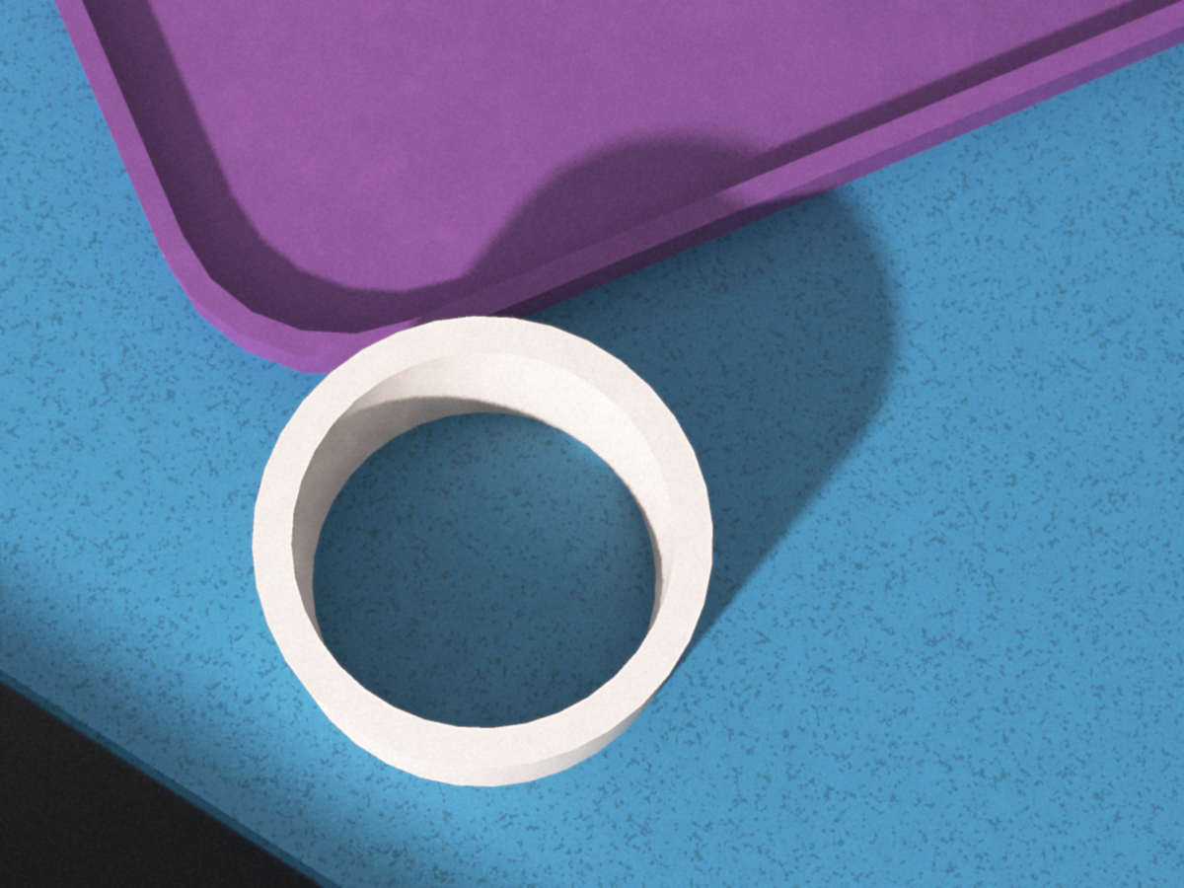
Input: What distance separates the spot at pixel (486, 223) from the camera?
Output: The depth of the spot at pixel (486, 223) is 46.7 cm.
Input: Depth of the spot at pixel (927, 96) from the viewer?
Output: Seen from the camera, the spot at pixel (927, 96) lies at a depth of 47.9 cm.
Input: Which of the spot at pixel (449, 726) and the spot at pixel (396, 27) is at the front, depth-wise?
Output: Of the spot at pixel (449, 726) and the spot at pixel (396, 27), the camera is closer to the spot at pixel (449, 726).
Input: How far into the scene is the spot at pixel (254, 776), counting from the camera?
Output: The camera sees the spot at pixel (254, 776) at a depth of 43.8 cm.
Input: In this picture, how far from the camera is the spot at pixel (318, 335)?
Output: The picture puts the spot at pixel (318, 335) at a depth of 44.8 cm.
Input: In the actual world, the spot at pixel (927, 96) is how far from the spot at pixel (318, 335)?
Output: The real-world distance between the spot at pixel (927, 96) and the spot at pixel (318, 335) is approximately 15.4 cm.
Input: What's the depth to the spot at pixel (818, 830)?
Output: In camera coordinates, the spot at pixel (818, 830) has a depth of 44.1 cm.
